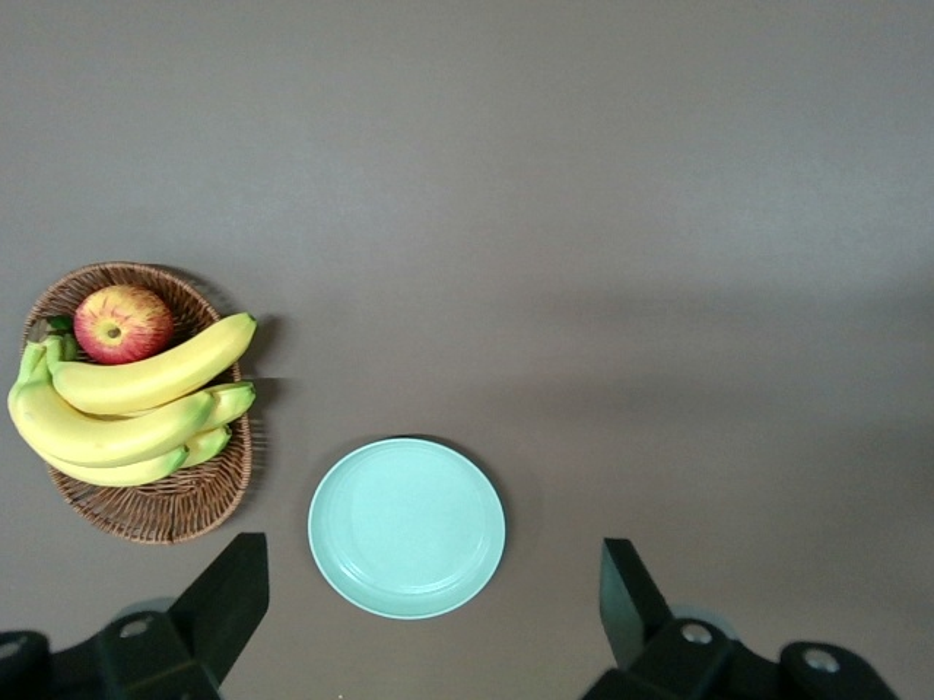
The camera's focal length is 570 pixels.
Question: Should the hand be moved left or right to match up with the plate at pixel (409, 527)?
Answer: Left.

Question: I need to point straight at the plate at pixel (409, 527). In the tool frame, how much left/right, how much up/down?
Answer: 55 mm left and 153 mm down.

